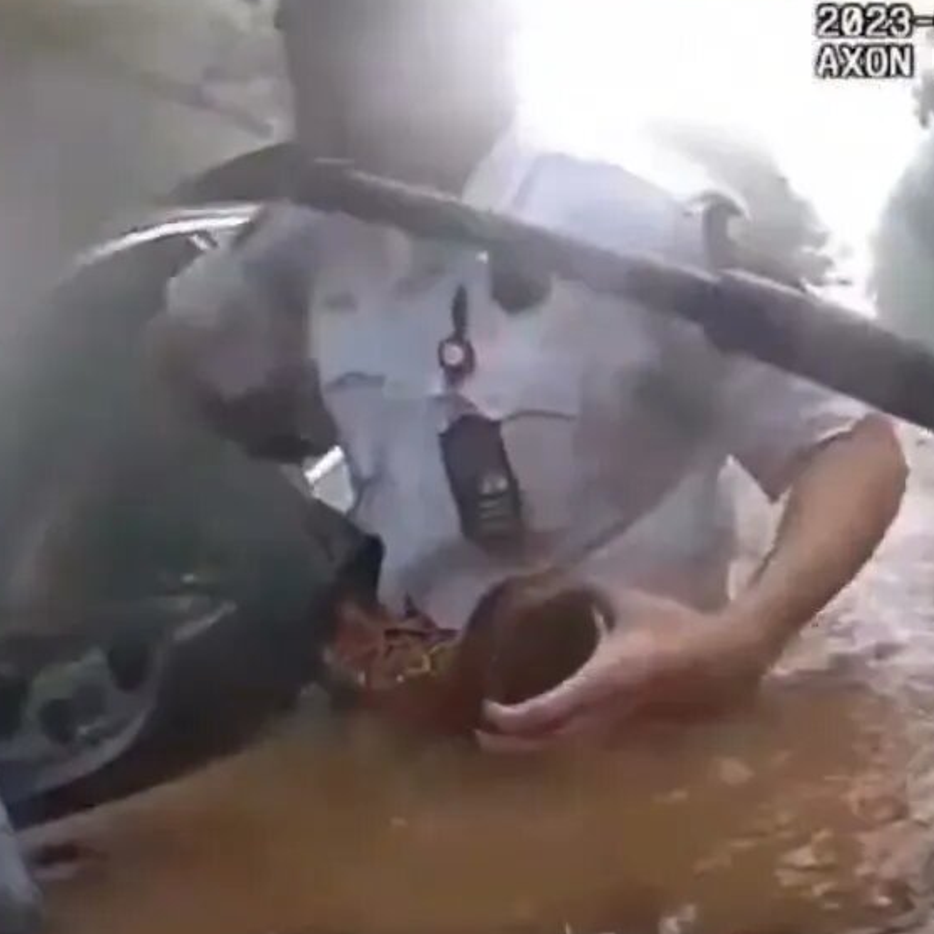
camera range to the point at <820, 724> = 8.7 ft
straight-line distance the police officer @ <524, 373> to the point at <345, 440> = 0.6 ft
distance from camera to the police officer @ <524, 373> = 8.8 ft
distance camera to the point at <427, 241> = 8.8 ft
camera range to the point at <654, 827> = 8.7 ft
